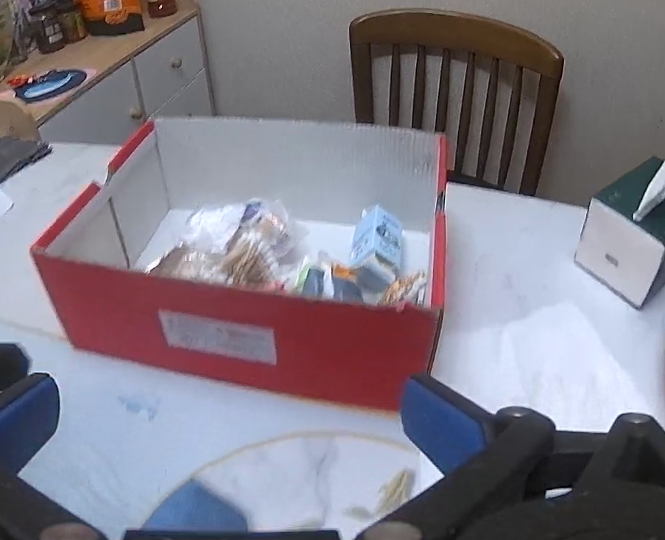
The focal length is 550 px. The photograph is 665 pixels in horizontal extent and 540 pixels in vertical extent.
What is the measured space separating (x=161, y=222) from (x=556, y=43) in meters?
0.911

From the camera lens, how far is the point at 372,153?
47.8 centimetres

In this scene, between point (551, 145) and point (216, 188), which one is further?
point (551, 145)

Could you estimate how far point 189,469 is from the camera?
34.1 centimetres

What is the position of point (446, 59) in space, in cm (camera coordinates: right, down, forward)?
(25.6, -44.1, 109.6)

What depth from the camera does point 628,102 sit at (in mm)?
1048

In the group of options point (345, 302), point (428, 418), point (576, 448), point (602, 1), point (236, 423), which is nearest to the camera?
point (576, 448)

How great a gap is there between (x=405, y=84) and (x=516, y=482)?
3.848 ft

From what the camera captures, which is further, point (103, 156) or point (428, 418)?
point (103, 156)

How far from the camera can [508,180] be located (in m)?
1.172

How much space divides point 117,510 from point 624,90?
3.924 feet

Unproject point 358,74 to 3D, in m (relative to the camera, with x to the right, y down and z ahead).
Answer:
(0.066, -0.422, 1.145)

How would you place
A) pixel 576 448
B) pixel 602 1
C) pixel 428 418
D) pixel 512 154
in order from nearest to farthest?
pixel 576 448 → pixel 428 418 → pixel 602 1 → pixel 512 154

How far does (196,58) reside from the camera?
117.1 centimetres

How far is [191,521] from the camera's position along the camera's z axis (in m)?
0.313

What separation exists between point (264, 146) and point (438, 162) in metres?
0.160

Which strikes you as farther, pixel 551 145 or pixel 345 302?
pixel 551 145

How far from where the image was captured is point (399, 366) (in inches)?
13.26

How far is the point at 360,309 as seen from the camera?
0.307m

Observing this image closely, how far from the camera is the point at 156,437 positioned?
0.358 m

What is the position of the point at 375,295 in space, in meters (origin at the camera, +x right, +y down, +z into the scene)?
(0.036, 0.021, 0.448)

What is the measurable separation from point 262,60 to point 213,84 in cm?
15.2

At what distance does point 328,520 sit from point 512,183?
100.3cm
